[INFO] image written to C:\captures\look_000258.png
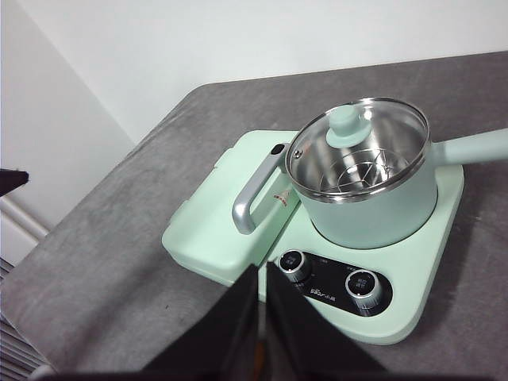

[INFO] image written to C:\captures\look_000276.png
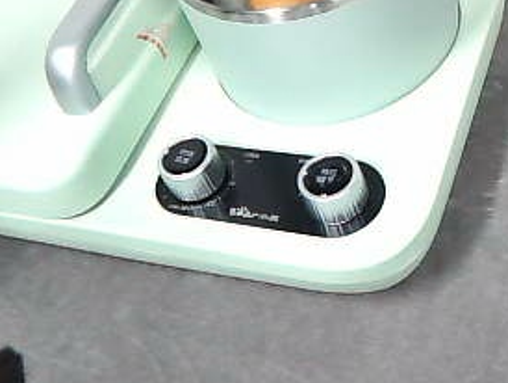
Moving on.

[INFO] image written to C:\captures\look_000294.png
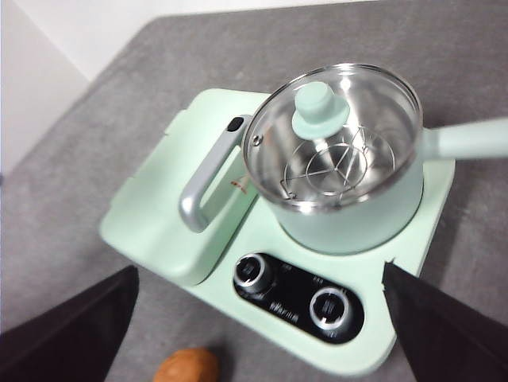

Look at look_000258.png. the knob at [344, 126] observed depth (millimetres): 368
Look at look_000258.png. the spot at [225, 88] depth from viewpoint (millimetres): 1035
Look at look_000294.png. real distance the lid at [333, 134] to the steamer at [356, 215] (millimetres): 72
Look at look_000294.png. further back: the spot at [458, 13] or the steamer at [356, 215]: spot at [458, 13]
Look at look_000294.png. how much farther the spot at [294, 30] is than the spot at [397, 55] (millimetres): 141
